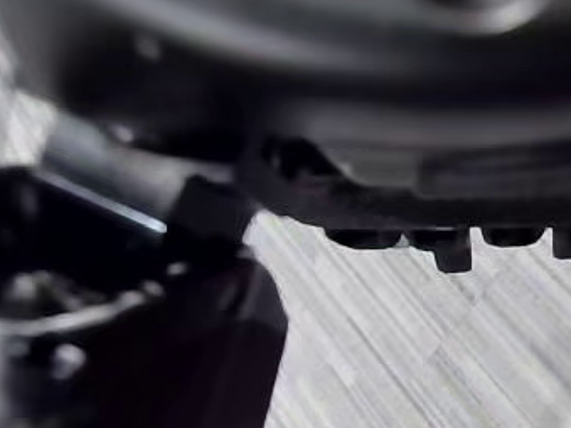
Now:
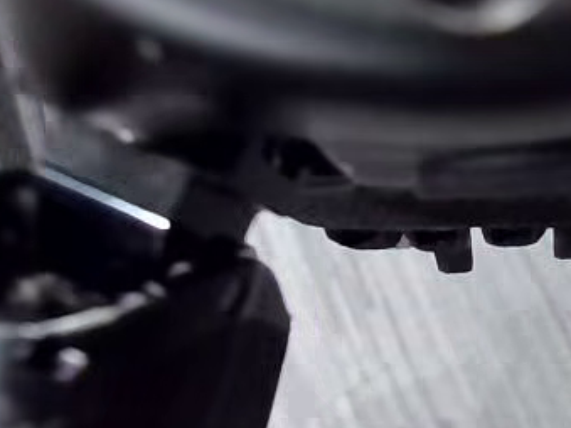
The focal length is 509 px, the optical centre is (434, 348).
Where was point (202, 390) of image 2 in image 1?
on the gripper
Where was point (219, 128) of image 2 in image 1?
on the gripper
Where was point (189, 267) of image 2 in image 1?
on the gripper
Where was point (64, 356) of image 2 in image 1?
on the gripper
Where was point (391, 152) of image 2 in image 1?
on the gripper
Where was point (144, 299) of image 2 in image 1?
on the gripper
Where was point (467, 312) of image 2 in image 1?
out of view
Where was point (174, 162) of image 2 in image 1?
on the gripper
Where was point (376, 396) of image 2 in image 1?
out of view
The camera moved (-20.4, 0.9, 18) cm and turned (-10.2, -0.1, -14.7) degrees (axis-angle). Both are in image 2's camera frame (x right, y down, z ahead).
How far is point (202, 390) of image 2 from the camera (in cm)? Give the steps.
Same point in image 1: it moves with the camera, so can't triangulate
Depth ≈ 5.4 cm
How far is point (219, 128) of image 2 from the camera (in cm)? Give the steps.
Same point in image 1: it moves with the camera, so can't triangulate
Depth ≈ 5.0 cm
